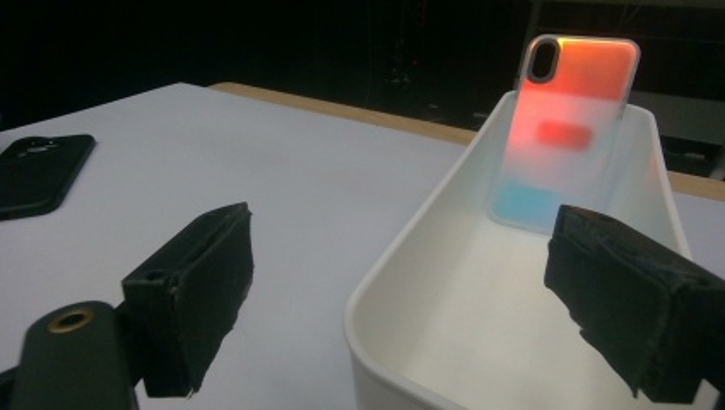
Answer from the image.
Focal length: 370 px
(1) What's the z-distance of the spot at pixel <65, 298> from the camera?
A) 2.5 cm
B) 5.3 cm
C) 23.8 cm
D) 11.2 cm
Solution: C
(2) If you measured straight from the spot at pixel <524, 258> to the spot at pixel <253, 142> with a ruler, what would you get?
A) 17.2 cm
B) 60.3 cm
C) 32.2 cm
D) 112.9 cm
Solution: C
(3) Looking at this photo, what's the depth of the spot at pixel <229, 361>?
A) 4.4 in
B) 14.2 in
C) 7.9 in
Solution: C
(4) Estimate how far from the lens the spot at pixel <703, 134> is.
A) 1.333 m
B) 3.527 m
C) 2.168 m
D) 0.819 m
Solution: A
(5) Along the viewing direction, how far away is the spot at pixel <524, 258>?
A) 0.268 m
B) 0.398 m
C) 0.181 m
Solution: A
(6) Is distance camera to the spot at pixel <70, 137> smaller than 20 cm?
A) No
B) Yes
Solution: A
